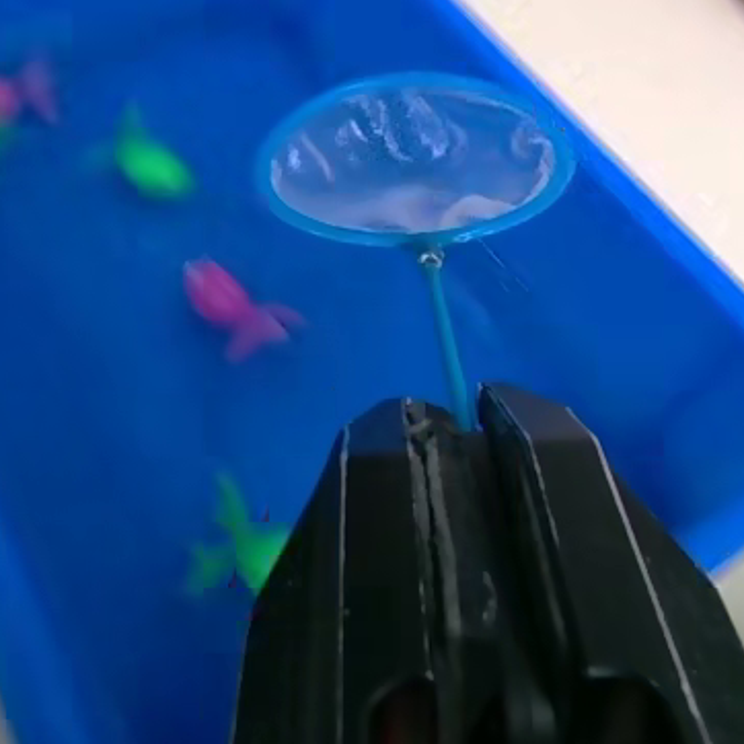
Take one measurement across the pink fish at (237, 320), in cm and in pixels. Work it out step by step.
Physical size ~ 3.2 cm
Endpoints: (183, 287), (272, 342)
Apparent size = sqrt((272 - 183)**2 + (342 - 287)**2) = 105 px
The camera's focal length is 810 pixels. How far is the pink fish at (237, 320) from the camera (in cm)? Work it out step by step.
Depth = focal length * physical size / apparent size = 810 * 3.2 / 105 = 24.7 cm
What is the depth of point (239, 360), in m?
0.24
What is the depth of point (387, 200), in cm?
19.9
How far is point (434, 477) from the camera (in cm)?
7.0
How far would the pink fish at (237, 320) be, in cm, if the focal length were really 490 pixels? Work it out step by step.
Depth = focal length * physical size / apparent size = 490 * 3.2 / 105 = 14.9 cm
